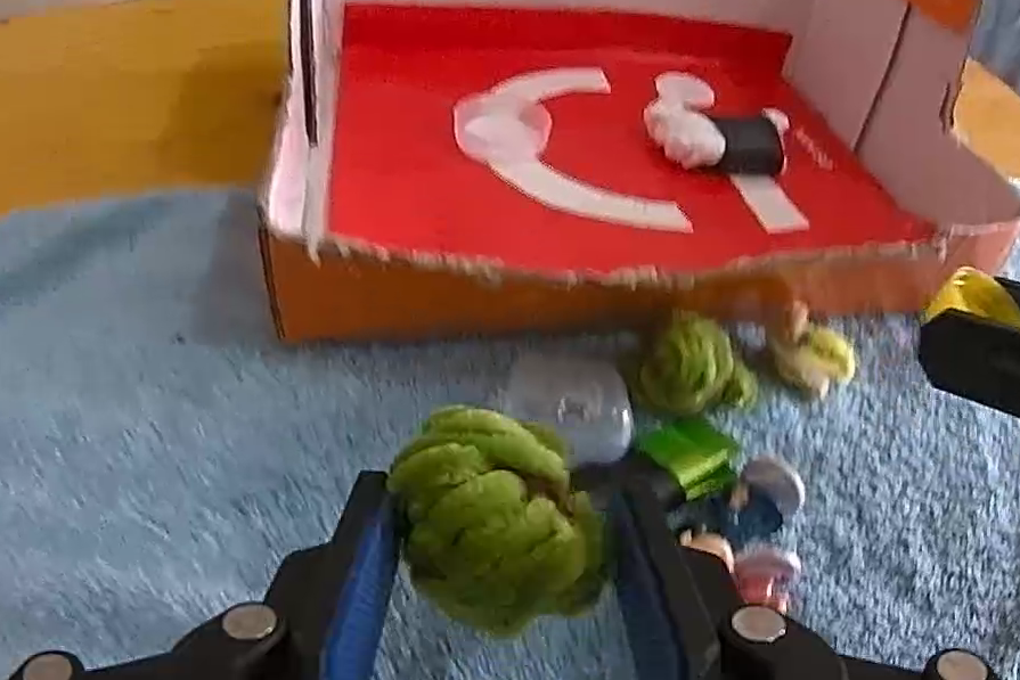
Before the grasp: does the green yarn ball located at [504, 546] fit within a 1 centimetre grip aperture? No
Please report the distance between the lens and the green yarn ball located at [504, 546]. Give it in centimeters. ~10 centimetres
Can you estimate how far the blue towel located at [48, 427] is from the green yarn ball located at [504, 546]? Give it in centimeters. ~16 centimetres
